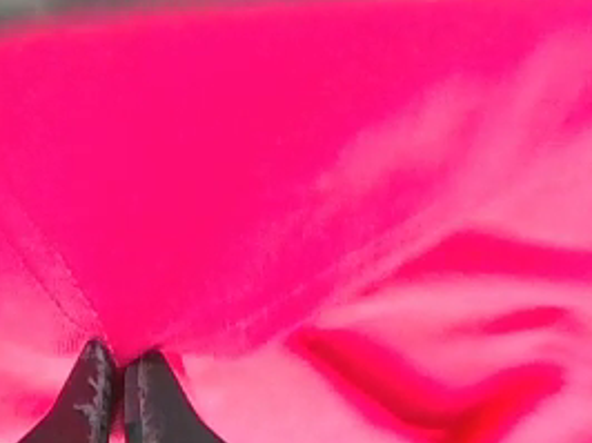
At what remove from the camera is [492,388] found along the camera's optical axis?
25.7cm

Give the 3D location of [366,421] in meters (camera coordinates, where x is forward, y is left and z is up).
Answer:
(0.245, -0.019, -0.055)

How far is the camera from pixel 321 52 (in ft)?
0.688

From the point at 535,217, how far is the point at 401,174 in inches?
1.61

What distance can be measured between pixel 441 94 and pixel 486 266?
0.167 ft

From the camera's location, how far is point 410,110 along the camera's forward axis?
21.4 centimetres

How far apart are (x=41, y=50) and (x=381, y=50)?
0.080 meters

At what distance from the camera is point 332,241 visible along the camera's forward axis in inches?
8.55

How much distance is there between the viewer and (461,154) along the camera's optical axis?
22.2 cm

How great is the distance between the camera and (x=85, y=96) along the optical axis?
0.652 feet

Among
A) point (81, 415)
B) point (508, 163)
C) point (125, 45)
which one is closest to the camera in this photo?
point (81, 415)

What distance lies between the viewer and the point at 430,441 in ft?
0.831

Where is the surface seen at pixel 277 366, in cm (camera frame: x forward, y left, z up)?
(23.6, 0.5, -3.9)

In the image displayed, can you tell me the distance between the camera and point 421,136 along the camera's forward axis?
0.217 meters

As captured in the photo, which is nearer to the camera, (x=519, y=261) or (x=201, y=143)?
(x=201, y=143)

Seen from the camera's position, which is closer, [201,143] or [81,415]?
[81,415]

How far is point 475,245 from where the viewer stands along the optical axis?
238mm

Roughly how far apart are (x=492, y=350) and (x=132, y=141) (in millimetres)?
119

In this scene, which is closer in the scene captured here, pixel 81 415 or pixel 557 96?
pixel 81 415

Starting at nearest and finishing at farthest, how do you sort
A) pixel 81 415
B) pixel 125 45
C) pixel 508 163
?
pixel 81 415 < pixel 125 45 < pixel 508 163

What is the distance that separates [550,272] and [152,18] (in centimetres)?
12.2

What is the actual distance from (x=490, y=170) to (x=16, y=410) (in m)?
0.146

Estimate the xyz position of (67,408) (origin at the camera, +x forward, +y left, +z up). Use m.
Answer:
(0.109, 0.029, -0.024)
